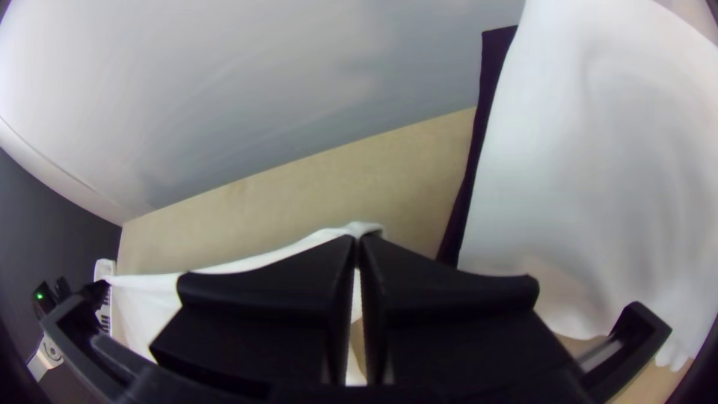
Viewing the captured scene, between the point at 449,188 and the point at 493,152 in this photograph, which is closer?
the point at 493,152

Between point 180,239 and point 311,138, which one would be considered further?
point 311,138

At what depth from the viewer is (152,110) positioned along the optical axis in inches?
13.92

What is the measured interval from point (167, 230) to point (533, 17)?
0.56 metres

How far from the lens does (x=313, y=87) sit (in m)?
0.37

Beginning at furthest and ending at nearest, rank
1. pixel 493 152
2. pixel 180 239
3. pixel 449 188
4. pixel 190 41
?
pixel 180 239
pixel 190 41
pixel 449 188
pixel 493 152

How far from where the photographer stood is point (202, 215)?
1.127 ft

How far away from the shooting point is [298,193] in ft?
0.94

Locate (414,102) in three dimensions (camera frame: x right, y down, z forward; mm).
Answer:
(90, -112, 401)

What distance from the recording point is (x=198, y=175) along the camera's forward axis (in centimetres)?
55.1

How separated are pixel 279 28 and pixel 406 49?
17.0 centimetres

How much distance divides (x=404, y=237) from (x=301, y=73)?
266mm

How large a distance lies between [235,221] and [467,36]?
401 millimetres

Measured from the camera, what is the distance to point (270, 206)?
0.29 m

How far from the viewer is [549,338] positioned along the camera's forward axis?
2.9cm

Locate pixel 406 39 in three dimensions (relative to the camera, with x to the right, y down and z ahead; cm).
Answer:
(6.2, -17.4, 30.3)

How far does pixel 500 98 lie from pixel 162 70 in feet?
1.44

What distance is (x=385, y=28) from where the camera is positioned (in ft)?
0.95

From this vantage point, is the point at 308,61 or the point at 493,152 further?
the point at 308,61

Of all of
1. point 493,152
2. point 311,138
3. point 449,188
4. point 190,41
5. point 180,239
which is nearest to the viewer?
point 493,152

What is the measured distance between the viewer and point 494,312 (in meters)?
0.04

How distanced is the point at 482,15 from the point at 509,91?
0.26m

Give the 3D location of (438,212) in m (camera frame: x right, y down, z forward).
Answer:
(0.069, 0.036, 0.217)
